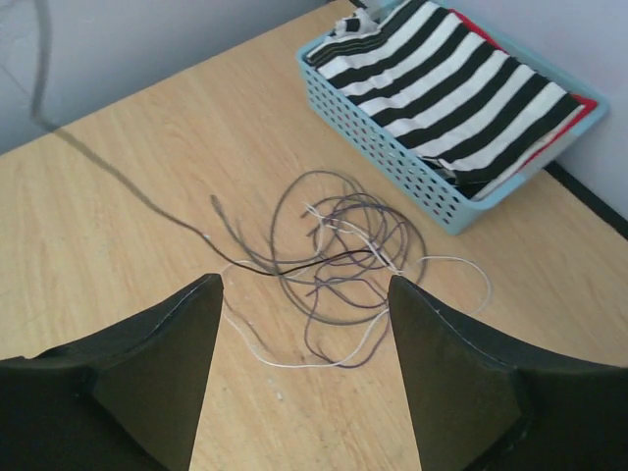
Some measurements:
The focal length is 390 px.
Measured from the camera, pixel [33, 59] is 52.6cm away.
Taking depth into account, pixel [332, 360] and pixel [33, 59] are 56.6cm apart.
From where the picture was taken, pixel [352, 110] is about 43.3cm away.
